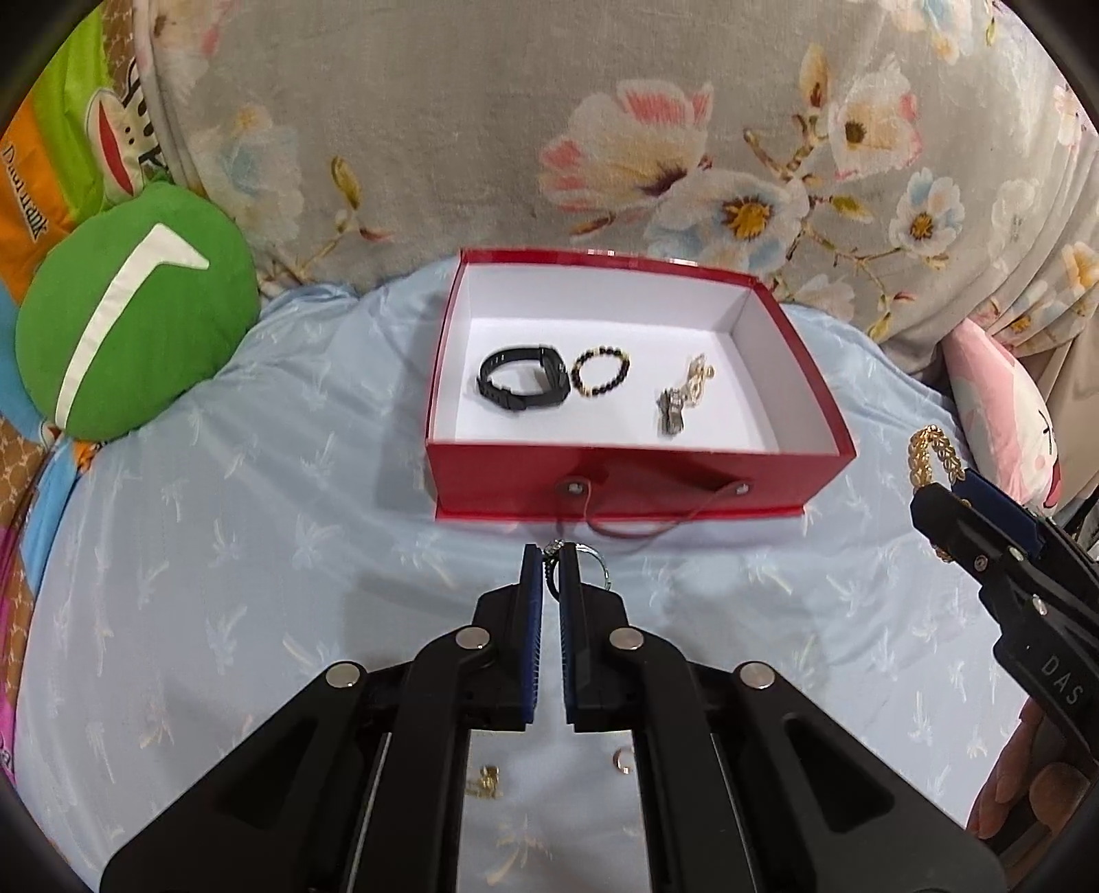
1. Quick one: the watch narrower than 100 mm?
Yes
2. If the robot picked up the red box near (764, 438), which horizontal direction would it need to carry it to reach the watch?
Left
